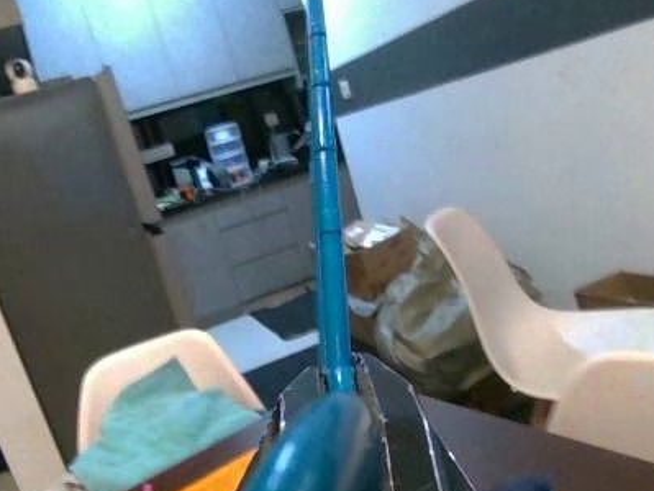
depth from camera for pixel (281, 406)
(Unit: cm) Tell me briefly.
That's 8.7 centimetres.
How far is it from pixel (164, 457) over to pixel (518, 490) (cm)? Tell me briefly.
I'd say 58.0 centimetres.
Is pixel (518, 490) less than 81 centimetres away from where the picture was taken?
yes
